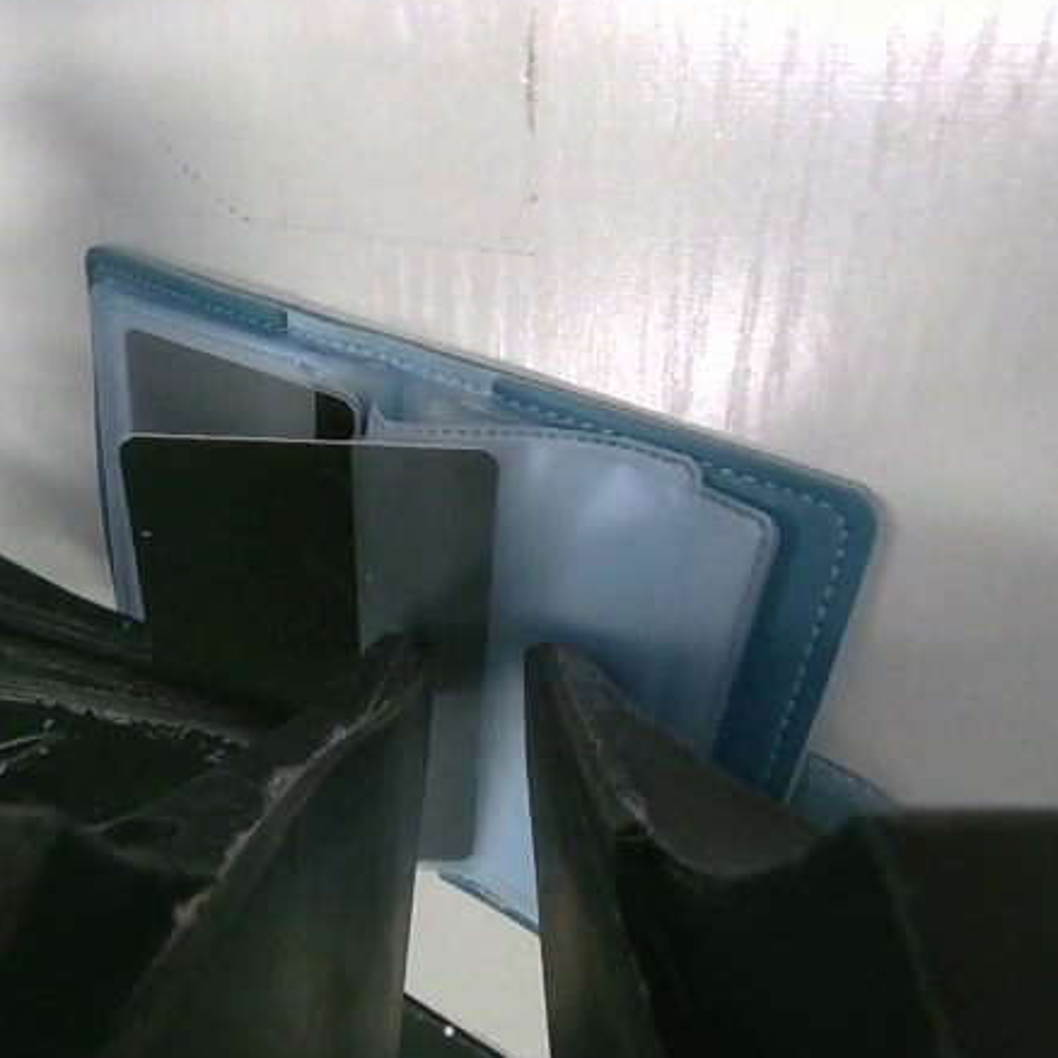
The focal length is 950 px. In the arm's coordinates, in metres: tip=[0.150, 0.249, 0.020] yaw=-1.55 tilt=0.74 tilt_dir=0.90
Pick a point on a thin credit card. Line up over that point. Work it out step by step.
Thin credit card: pixel (187, 390)
Where the gripper would land: (493, 646)
Error right in the picture: about -0.072 m
Error up in the picture: about 0.030 m
Picture right, in the arm's axes = (cos(yaw), sin(yaw)) = (cos(-1.55), sin(-1.55)) = (0.021, -1.000)
Picture up, in the arm's axes = (-sin(yaw), cos(yaw)) = (1.000, 0.021)
Move = error right * picture right + error up * picture up = -0.072 * (0.021, -1.000) + 0.030 * (1.000, 0.021) = (0.028, 0.073) m
Target = tip + move = (0.150, 0.249) + (0.028, 0.073) = (0.178, 0.322) m
Length of the move = sqrt(0.028^2 + 0.073^2) = 0.078 m
Lined up before moving (within 0.02 m)? 0.078 >= 0.02, so no
